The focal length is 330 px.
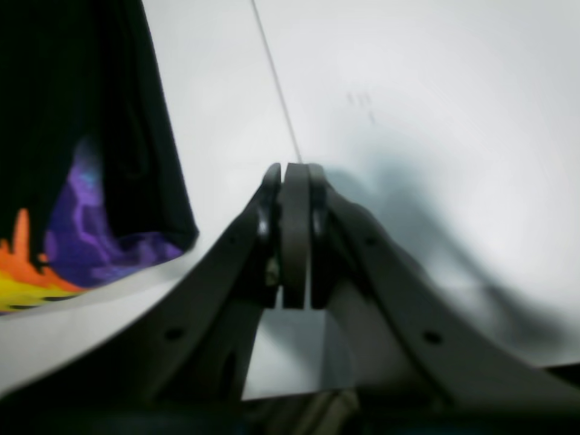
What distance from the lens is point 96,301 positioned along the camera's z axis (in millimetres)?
219

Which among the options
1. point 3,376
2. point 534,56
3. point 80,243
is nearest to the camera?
point 534,56

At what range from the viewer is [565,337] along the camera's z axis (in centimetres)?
12.2

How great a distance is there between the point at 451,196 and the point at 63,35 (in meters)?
0.23

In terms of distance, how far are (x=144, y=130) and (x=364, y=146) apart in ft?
0.41

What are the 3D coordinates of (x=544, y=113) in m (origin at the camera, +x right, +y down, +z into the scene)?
(0.096, -0.039, 0.121)

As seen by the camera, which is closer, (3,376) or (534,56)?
(534,56)

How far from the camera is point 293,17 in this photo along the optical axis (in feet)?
0.51

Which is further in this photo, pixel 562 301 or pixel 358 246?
pixel 562 301

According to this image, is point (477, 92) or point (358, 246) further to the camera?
point (477, 92)

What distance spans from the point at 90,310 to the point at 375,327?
0.22 metres

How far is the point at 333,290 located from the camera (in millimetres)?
94

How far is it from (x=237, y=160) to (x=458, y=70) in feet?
0.35

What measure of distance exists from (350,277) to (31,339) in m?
0.27

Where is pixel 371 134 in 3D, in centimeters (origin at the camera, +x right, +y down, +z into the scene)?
(3.6, -3.7, 14.5)

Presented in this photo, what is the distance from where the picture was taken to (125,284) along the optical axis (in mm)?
208

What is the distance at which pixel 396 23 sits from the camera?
5.47 inches

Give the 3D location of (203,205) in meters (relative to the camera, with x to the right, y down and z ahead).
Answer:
(-0.047, -0.006, 0.181)

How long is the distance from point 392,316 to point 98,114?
0.642 feet

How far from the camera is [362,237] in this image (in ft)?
0.27

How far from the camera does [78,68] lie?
0.634 feet

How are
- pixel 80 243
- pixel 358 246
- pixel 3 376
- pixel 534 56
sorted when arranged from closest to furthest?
pixel 358 246 < pixel 534 56 < pixel 80 243 < pixel 3 376

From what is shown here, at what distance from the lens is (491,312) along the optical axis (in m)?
0.13
